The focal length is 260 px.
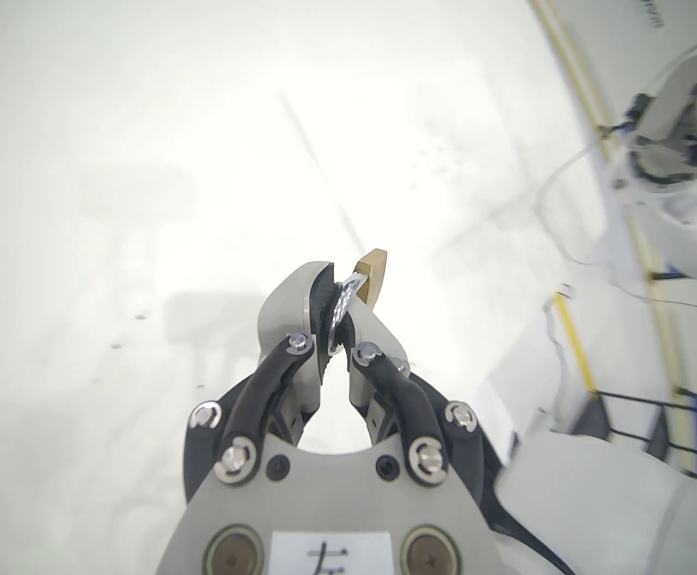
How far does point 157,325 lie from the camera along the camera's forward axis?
182 millimetres

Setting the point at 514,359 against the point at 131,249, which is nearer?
the point at 131,249

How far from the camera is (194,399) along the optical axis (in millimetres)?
191

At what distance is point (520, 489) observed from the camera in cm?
35.4

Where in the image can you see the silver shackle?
(350, 288)

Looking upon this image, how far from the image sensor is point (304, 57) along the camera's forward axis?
0.232m

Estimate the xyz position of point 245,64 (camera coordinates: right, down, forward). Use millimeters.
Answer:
(-79, -188, 209)

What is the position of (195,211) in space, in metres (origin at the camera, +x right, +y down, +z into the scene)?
(-0.108, -0.057, 0.193)

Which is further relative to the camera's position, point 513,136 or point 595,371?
point 595,371

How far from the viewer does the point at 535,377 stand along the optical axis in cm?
150.2

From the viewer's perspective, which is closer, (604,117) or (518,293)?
(518,293)

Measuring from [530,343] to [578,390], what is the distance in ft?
2.189

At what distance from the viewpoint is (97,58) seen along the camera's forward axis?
16.4 cm

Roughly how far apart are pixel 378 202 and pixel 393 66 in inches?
6.28

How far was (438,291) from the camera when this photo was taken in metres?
0.297

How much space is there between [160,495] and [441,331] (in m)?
0.295

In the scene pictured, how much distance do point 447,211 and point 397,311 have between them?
0.137 meters

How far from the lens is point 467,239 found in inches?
12.54
